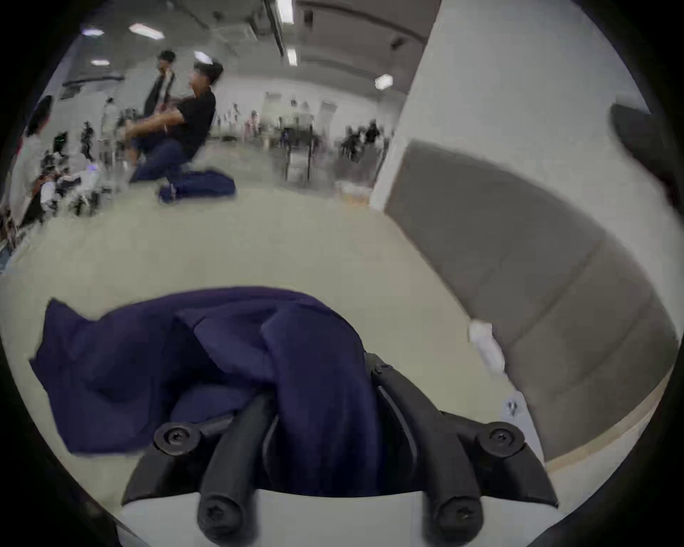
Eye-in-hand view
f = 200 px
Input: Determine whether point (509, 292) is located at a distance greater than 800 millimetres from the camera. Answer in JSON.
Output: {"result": false}
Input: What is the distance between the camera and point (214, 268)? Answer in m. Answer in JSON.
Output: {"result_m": 0.313}
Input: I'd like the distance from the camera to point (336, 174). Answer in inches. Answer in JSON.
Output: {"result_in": 138.1}
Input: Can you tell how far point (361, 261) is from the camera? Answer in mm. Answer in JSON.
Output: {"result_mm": 453}
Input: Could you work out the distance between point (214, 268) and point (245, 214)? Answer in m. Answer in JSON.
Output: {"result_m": 0.236}
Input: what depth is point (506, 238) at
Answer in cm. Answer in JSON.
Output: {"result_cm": 35.0}
